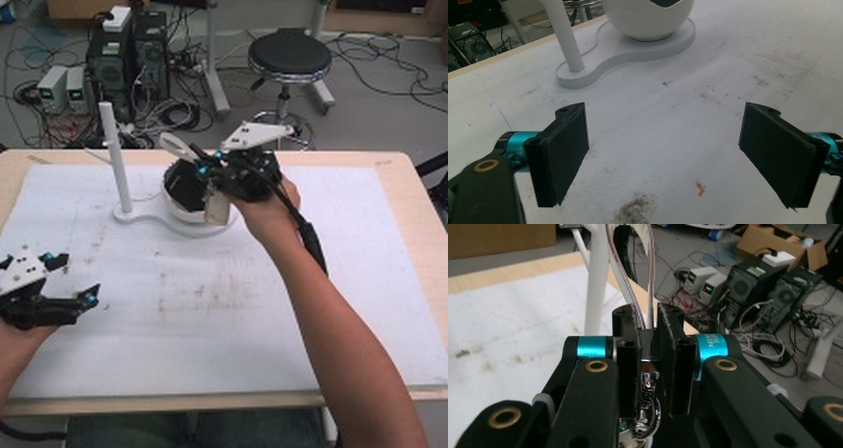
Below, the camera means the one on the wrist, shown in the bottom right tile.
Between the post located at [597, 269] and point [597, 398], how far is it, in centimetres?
22.4
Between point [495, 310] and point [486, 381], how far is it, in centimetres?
14.2
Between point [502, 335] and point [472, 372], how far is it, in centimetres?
7.2
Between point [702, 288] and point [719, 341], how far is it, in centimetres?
167.5
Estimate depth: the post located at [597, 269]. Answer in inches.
10.4
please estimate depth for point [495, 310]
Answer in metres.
0.398
